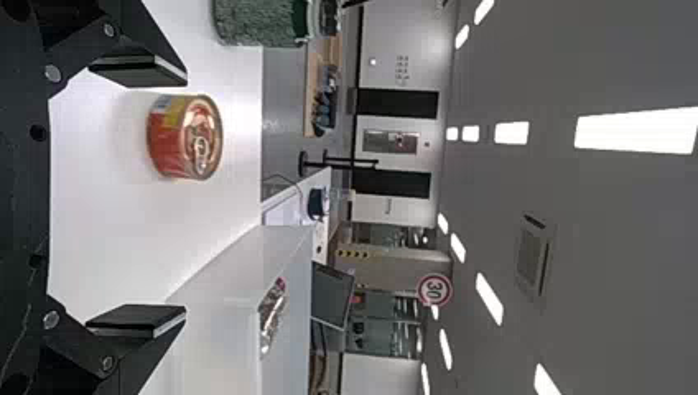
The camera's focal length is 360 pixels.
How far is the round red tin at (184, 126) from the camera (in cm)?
29.9
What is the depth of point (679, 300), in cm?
207.5
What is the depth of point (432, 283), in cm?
474.7
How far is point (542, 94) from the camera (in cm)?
398.2
